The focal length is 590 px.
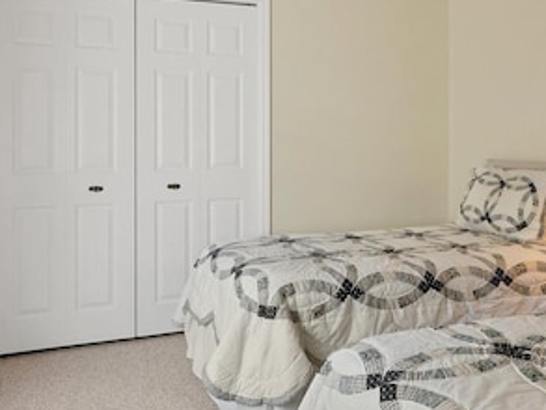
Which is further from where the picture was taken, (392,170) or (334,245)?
(392,170)

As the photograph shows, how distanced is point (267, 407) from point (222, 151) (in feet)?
6.08

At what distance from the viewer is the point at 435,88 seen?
13.5 feet

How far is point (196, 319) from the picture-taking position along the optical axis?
283 cm

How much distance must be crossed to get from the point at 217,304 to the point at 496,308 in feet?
3.98

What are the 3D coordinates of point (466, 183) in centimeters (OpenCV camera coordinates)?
(135, -15, 401)

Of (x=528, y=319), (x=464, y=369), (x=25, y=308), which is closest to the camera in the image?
(x=464, y=369)

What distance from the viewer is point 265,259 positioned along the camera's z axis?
2.61 meters

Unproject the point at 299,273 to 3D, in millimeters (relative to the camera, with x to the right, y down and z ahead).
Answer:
(109, 266, 2396)

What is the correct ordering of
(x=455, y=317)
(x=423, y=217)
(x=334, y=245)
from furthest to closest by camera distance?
(x=423, y=217), (x=334, y=245), (x=455, y=317)

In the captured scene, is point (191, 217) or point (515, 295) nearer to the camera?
point (515, 295)

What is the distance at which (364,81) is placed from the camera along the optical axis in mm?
3937

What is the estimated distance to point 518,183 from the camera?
3.15 meters

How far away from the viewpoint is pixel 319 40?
3.81 m

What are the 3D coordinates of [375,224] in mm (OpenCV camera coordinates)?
(715, 127, 4073)

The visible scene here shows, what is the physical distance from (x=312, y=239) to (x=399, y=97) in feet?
4.86

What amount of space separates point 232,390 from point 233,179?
1728 millimetres

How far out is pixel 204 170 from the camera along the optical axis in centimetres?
374

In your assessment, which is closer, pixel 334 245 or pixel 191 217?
pixel 334 245

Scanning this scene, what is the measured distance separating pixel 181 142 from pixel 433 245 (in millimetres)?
1669

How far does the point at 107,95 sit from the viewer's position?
11.4 feet

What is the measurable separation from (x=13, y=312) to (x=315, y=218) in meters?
1.86

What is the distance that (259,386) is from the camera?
2.24m
